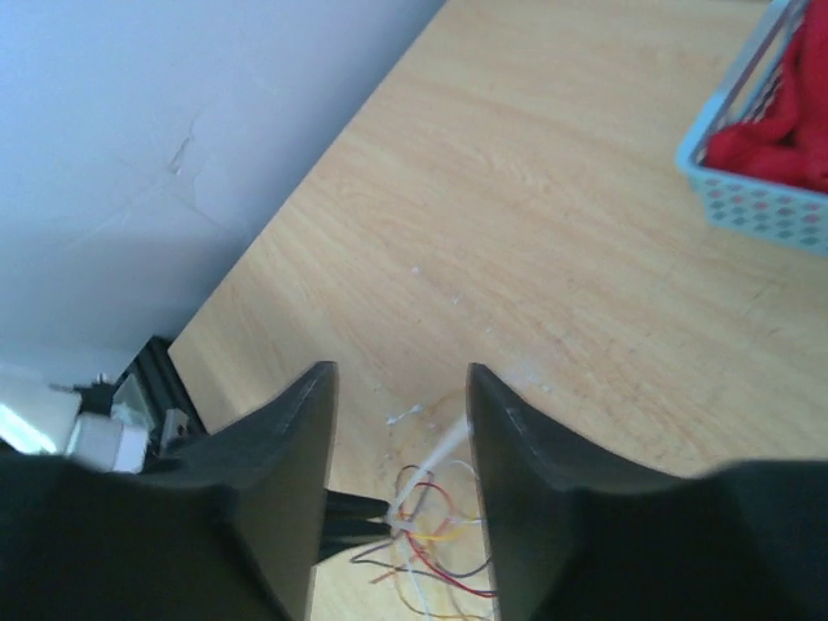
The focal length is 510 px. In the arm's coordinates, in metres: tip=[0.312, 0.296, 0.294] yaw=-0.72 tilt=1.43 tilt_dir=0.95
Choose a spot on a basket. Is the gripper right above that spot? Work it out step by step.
Basket: at (771, 212)
Spot straight below the gripper: (635, 506)
Error right in the image: about 0.133 m
Error up in the image: about 0.166 m
Image right, in the arm's axes = (cos(yaw), sin(yaw)) = (cos(-0.72), sin(-0.72)) = (0.752, -0.659)
Image up, in the arm's axes = (-sin(yaw), cos(yaw)) = (0.659, 0.752)
Move = error right * image right + error up * image up = 0.133 * (0.752, -0.659) + 0.166 * (0.659, 0.752) = (0.209, 0.037) m
Goal = tip + move = (0.312, 0.296) + (0.209, 0.037) = (0.521, 0.333) m
Distance to move = sqrt(0.209^2 + 0.037^2) = 0.212 m
Lined up (within 0.02 m)? 0.212 >= 0.02, so no
